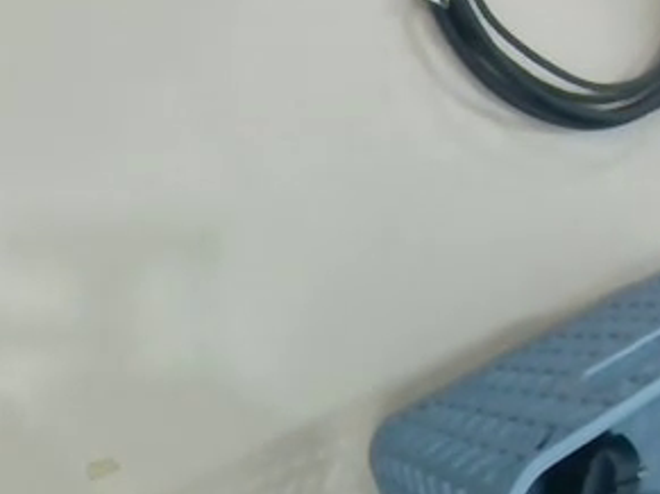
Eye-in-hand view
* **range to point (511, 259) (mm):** 360
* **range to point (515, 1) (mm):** 369
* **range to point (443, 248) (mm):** 349
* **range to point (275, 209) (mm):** 327
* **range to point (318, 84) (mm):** 335
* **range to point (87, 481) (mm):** 297
